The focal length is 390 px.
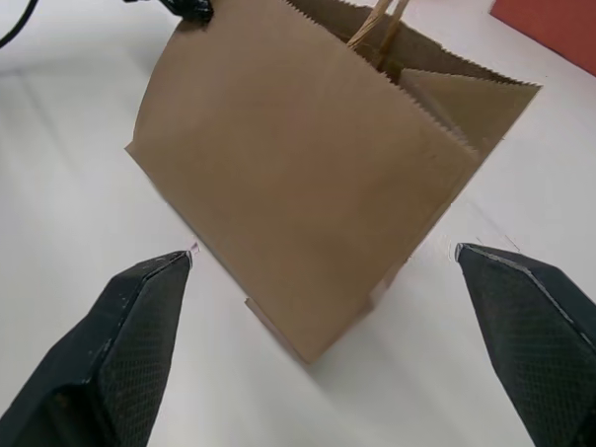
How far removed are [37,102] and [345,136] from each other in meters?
0.290

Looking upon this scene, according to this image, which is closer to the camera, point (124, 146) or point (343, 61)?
point (343, 61)

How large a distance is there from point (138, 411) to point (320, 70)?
0.160m

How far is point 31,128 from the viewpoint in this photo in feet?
1.010

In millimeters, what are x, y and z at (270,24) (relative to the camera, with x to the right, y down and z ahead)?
(-14, -103, 198)

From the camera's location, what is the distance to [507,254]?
0.288ft

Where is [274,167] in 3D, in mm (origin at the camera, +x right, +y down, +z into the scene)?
(-12, -29, 204)

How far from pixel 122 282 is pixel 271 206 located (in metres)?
0.138

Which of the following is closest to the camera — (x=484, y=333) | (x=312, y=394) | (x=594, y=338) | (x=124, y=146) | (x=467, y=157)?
(x=594, y=338)

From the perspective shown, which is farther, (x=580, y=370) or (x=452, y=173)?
(x=452, y=173)

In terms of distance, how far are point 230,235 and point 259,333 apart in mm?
64

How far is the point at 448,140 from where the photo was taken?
0.152 m

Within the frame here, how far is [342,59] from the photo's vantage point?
17.6 cm

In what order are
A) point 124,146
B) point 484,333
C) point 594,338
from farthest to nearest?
point 124,146 → point 484,333 → point 594,338

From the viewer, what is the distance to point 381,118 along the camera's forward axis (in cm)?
16.6

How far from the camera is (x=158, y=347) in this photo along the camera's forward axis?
78mm

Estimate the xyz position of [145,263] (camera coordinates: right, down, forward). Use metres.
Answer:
(-0.034, 0.009, 0.087)

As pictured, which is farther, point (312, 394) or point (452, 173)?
point (312, 394)

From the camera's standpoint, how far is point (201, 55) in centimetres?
23.3

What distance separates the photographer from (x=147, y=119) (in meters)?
0.276

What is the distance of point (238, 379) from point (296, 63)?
17.7cm

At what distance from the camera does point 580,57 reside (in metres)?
0.486

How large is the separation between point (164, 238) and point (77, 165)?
98mm
